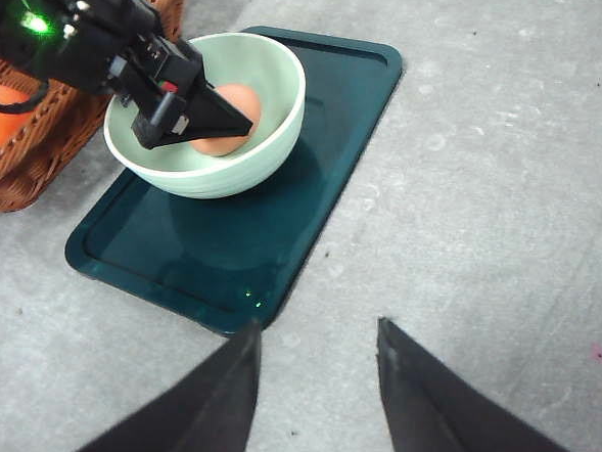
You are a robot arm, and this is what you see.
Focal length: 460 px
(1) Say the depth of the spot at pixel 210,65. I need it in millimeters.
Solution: I'd estimate 338 millimeters.
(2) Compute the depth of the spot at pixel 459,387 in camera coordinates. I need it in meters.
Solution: It's roughly 0.086 meters from the lens.
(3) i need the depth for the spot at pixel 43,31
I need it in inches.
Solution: It's roughly 8.7 inches from the lens.
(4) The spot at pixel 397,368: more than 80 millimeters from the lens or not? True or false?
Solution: true
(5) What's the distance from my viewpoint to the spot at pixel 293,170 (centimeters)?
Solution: Maybe 33.1 centimeters.
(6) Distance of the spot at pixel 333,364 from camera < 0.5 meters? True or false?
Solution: true
